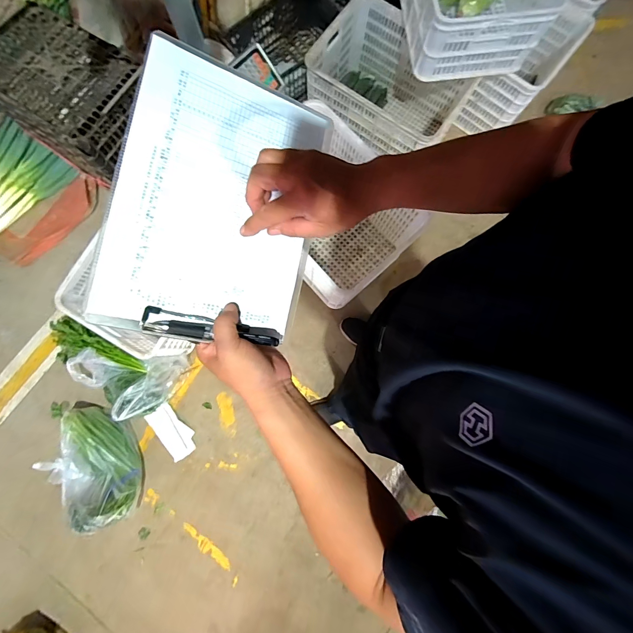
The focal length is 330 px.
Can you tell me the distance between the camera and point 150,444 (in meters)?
1.295

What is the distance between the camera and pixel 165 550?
1.274 metres

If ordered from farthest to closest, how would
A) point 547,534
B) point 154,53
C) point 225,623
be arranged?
point 225,623
point 154,53
point 547,534

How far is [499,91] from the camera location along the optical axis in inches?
48.73

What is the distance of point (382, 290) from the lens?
140.5cm

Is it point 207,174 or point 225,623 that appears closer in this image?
point 207,174

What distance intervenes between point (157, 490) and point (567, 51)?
238.0 cm

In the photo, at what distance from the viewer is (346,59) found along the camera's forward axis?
138.6 centimetres

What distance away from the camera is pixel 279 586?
1.276 m

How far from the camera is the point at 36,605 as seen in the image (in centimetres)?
133.5

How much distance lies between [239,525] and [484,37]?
191.5cm

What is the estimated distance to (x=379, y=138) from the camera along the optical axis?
128.0 cm

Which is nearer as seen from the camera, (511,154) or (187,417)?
(511,154)

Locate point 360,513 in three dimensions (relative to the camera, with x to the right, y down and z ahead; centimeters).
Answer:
(4.3, 19.7, 33.9)

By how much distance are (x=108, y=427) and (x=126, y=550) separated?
46.0 cm

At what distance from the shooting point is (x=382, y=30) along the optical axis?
4.132 feet

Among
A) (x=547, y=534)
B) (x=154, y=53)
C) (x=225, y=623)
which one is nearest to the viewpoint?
(x=547, y=534)

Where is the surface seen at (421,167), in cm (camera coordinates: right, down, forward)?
(11.9, -17.1, 36.9)

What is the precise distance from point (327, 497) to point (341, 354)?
1.064m

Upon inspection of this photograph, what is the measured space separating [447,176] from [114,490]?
144.3 cm

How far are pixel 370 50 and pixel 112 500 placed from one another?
2.061m

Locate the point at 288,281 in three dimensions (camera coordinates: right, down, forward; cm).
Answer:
(-3.5, -4.5, 40.1)

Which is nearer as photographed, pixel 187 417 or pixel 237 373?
pixel 237 373
